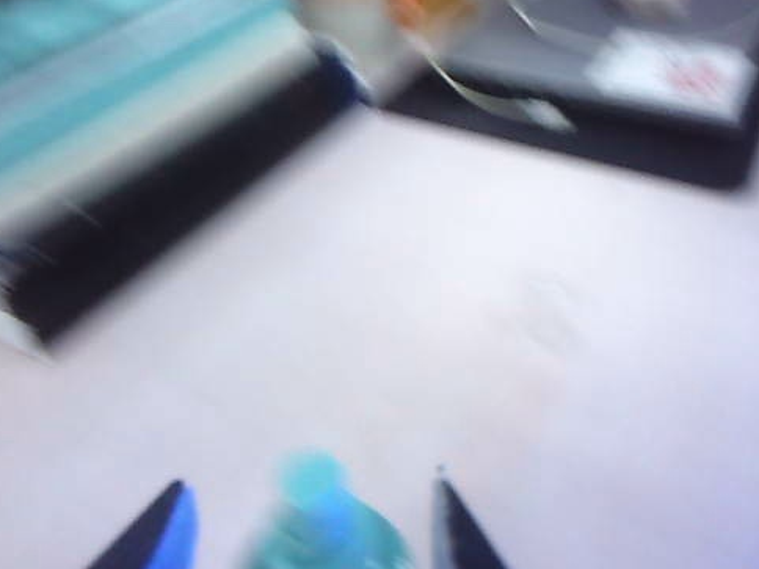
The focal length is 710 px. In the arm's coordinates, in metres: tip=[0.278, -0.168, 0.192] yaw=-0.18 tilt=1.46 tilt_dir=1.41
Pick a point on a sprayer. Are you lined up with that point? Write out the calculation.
Sprayer: at (322, 544)
Spot straight below the gripper: below the picture
Offset right in the picture ≈ -0.011 m
Offset up in the picture ≈ 0.033 m
Picture right, in the arm's axes = (cos(yaw), sin(yaw)) = (cos(-0.18), sin(-0.18)) = (0.984, -0.179)
Picture up, in the arm's axes = (-sin(yaw), cos(yaw)) = (0.179, 0.984)
Move = offset right × picture right + offset up × picture up = -0.011 × (0.984, -0.179) + 0.033 × (0.179, 0.984) = (-0.005, 0.034) m
Goal = tip + move = (0.278, -0.168) + (-0.005, 0.034) = (0.273, -0.134) m
Length of the move = √((-0.005)² + 0.034²) = 0.034 m
Lined up (within 0.02 m)? 0.034 ≥ 0.02, so no
